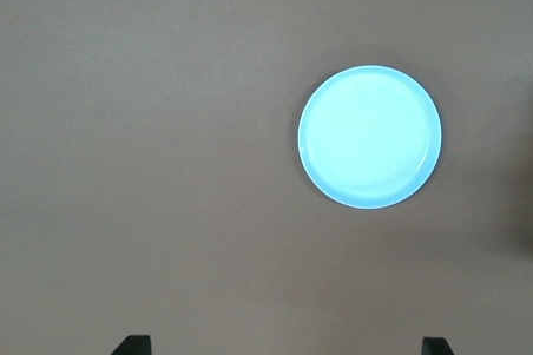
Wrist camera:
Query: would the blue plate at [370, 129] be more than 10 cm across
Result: Yes.
